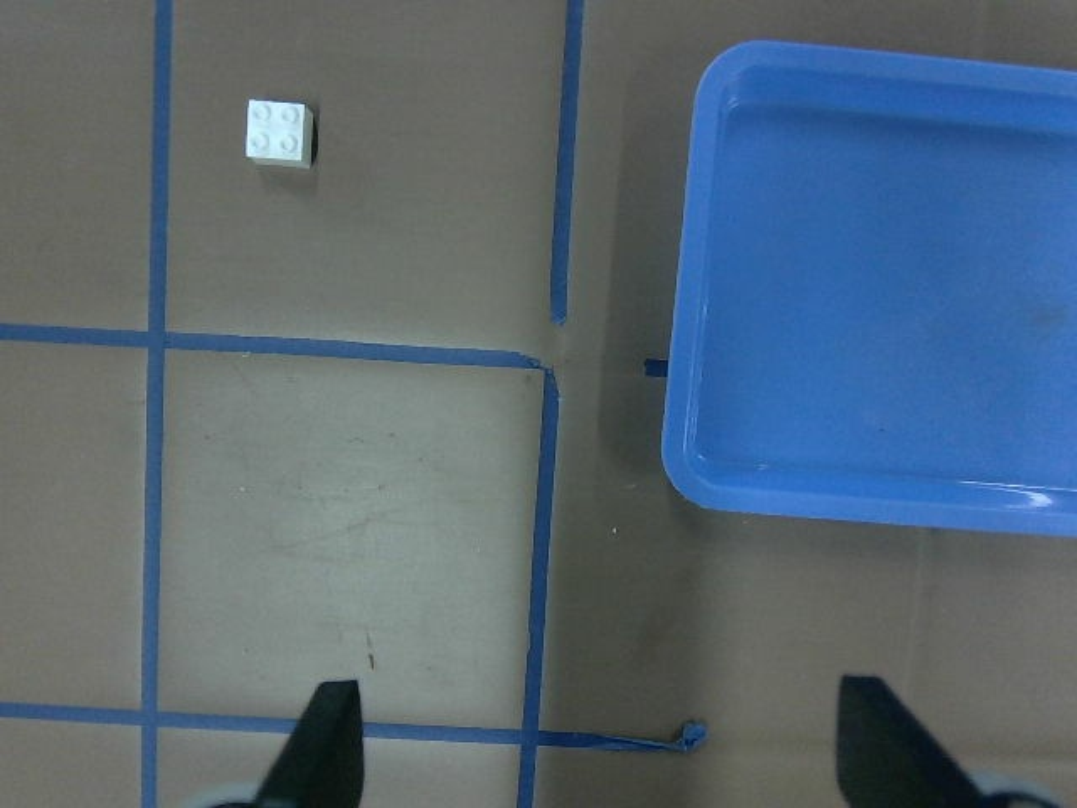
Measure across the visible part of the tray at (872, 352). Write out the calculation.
Physical span ≈ 26.0 cm
Opposite edges: (866, 521), (903, 56)
Span in pixels = √((903 - 866)² + (521 - 56)²) = 466 px
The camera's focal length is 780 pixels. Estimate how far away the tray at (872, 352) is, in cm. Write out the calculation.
Depth = focal length × physical span / span in pixels = 780 × 26.0 / 466 = 43.5 cm
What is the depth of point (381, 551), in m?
0.485
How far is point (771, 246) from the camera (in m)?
0.468
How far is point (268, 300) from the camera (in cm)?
47.0
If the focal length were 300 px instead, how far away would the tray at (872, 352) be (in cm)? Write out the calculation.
Depth = focal length × physical span / span in pixels = 300 × 26.0 / 466 = 16.7 cm
